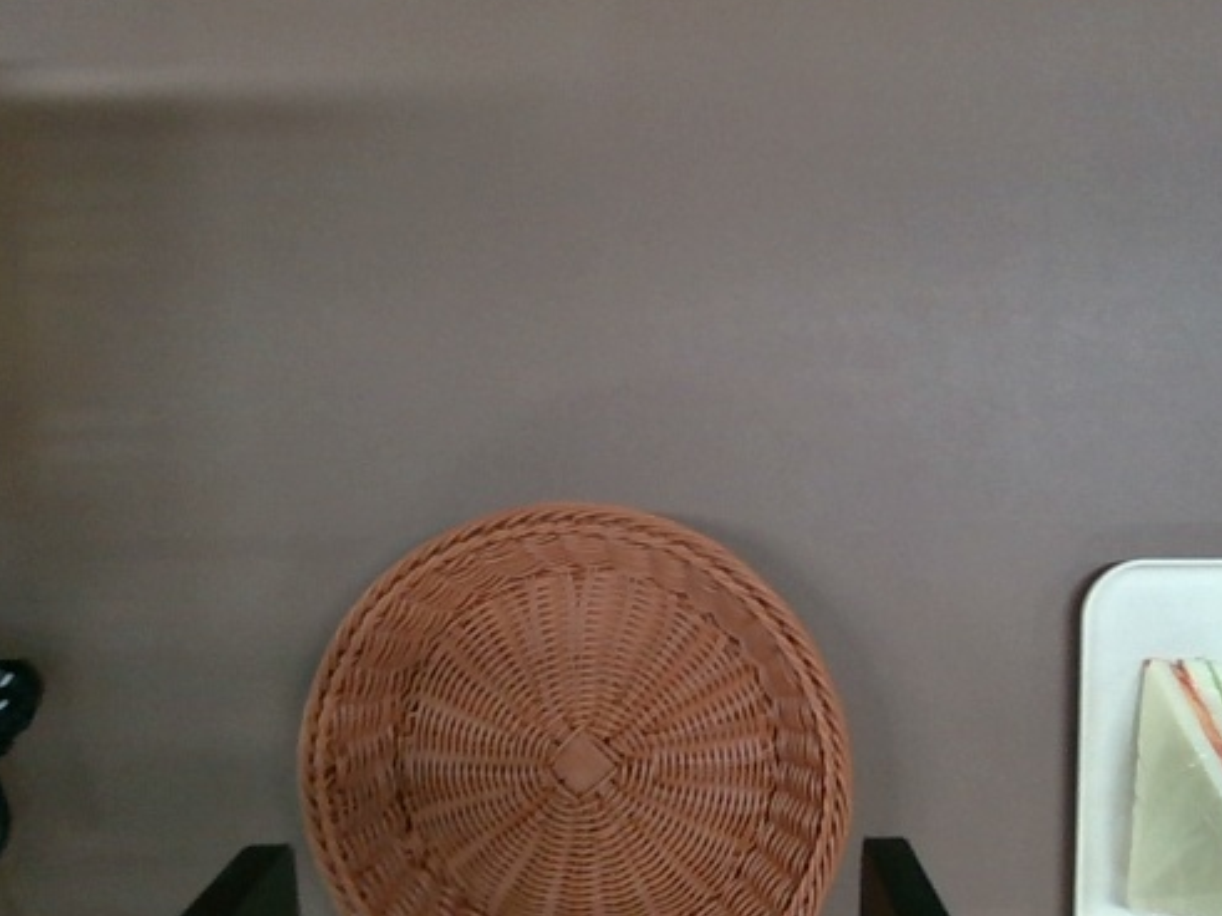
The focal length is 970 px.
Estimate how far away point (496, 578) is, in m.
0.538
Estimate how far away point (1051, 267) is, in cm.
53.5
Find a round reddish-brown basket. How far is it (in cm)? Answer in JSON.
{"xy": [576, 755], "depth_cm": 54.7}
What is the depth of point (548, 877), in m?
0.551
